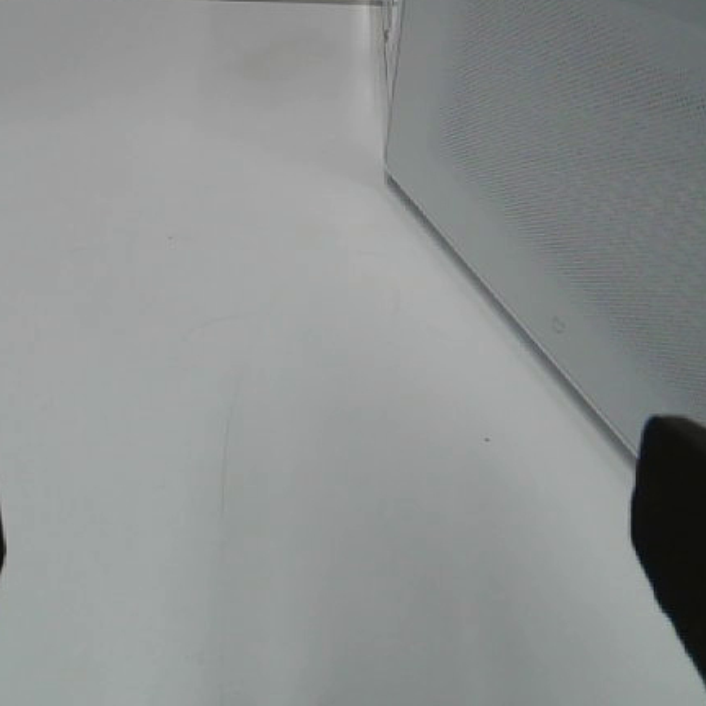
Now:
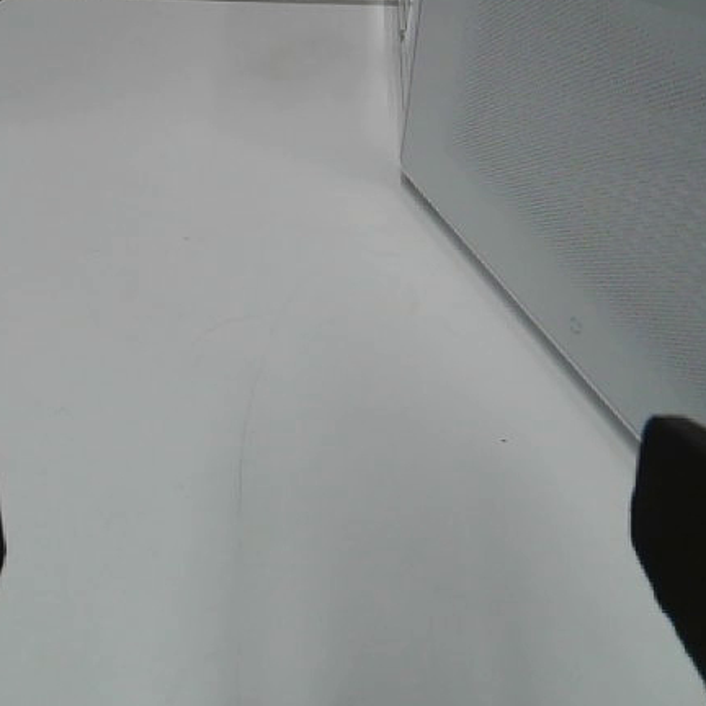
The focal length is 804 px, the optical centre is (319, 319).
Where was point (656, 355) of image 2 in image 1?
[638, 354]
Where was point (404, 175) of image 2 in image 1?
[389, 176]
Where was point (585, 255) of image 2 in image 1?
[569, 255]
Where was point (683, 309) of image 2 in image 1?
[665, 309]
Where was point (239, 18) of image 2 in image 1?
[224, 18]
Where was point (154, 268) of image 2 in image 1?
[138, 268]
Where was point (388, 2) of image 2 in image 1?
[372, 2]
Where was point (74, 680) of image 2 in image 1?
[56, 682]
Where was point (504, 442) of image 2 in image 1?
[488, 441]
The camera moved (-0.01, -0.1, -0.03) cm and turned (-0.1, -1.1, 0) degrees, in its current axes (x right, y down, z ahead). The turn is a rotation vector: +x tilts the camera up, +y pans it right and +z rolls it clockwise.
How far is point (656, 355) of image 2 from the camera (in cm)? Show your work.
In image 1: (638, 354)
Lens distortion: small
Without the rotation = (638, 354) rotated by (0.1, 1.1, 0) degrees = (656, 353)
Shift in y = 353 - 355 = -2 px, too small to triangulate
Estimated depth ≈ 37.4 cm
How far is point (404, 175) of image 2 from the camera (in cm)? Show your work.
In image 1: (389, 176)
Lens distortion: small
Without the rotation = (389, 176) rotated by (0.1, 1.1, 0) degrees = (405, 174)
Shift in x = 405 - 404 = 1 px, too small to triangulate
Estimated depth ≈ 55.0 cm
